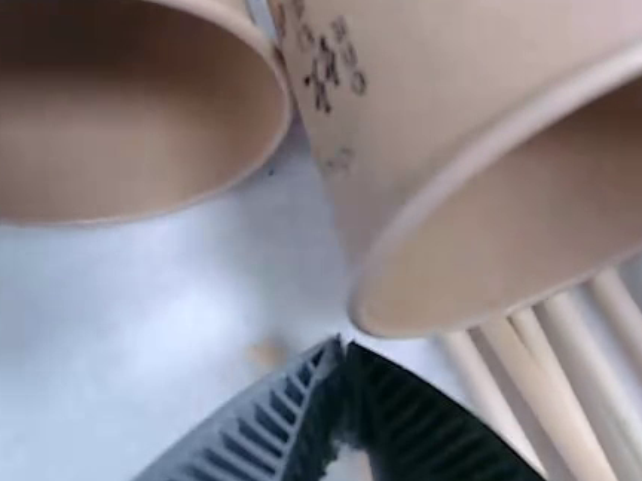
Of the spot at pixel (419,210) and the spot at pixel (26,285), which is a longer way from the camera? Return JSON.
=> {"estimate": "spot at pixel (26,285)"}
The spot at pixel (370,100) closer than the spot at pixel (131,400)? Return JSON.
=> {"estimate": true}
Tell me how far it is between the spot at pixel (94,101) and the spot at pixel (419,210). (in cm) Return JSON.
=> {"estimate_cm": 10.7}
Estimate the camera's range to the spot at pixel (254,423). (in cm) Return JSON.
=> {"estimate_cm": 10.3}
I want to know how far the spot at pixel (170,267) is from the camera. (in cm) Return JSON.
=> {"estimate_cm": 15.2}
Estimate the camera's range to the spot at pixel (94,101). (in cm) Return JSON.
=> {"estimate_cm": 15.6}
